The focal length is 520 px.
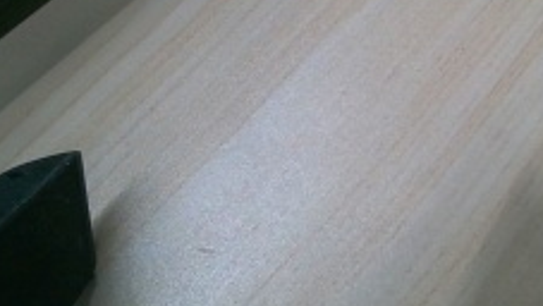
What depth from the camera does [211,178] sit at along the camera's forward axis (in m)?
0.141

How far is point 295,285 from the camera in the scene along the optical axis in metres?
0.130

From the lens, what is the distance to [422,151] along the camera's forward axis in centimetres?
14.1

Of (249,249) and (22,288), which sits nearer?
(22,288)

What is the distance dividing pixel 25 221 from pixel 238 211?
65 millimetres

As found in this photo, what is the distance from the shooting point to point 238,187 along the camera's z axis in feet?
0.457

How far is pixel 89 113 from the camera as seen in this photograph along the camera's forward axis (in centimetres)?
14.9

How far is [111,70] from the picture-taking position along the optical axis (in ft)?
0.506

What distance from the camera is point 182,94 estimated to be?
150 mm

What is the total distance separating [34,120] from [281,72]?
0.071 meters

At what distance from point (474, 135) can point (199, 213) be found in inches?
3.08

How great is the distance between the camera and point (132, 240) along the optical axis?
0.136 meters

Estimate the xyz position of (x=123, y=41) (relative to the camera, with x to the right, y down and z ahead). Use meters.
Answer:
(-0.045, -0.034, 0.158)

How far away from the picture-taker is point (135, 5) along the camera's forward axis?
163mm

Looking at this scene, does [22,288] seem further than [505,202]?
No

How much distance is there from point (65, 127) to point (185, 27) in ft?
0.150

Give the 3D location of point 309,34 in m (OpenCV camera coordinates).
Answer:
(0.012, -0.036, 0.156)

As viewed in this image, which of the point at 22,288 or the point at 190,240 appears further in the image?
the point at 190,240

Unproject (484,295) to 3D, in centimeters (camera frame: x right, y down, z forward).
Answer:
(5.3, 3.5, 12.7)

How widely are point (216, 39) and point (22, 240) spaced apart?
0.307 ft

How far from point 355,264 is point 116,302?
2.32 inches
